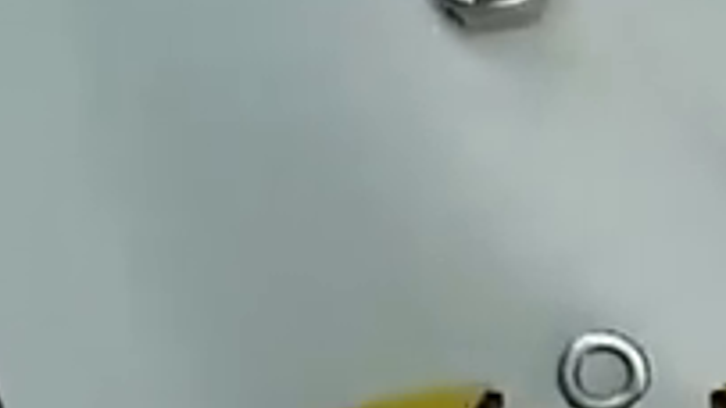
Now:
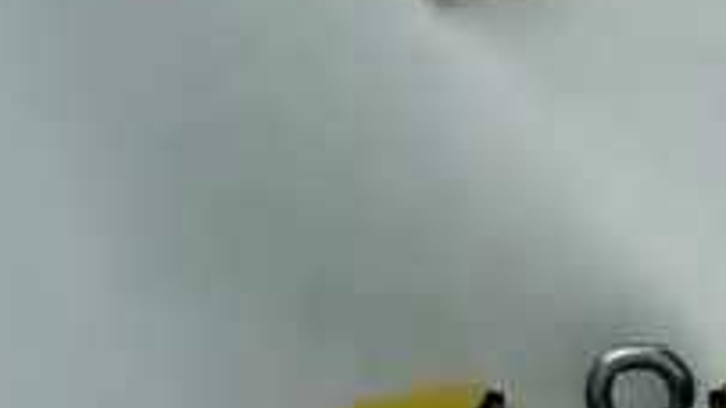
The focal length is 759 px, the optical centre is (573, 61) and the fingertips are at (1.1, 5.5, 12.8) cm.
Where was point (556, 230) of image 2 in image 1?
[543, 247]
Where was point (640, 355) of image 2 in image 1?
[607, 341]
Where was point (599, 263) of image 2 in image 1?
[578, 275]
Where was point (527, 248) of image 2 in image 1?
[518, 252]
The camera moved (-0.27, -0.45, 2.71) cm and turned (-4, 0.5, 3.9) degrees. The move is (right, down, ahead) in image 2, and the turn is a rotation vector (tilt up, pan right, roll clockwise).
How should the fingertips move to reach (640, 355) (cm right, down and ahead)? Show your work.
Match in image 1: (607, 341)
Lens distortion: large, but it mostly cancels out here
Without the rotation = (607, 341) rotated by (4, -0.5, -3.9) degrees = (616, 280)
Disparity in y = 280 − 355 = -75 px
Pixels from centre = 280 − 61 = 219 px
Depth = (focal length × move down − pixels from centre × move ahead) / disparity = (759 × (-0.45) − 219 × 2.71) / (-75) = (-341.55 − 593.49) / (-75) = -935.04 / (-75) = 12.5 cm
Right of the camera ≈ 1.2 cm
Down from the camera ≈ 5.1 cm
Offset = (right, down, depth) − fingertips = (1.2, 5.1, 12.5) − (1.1, 5.5, 12.8) = (0.1, -0.4, -0.3) cm
Between the fingers? yes
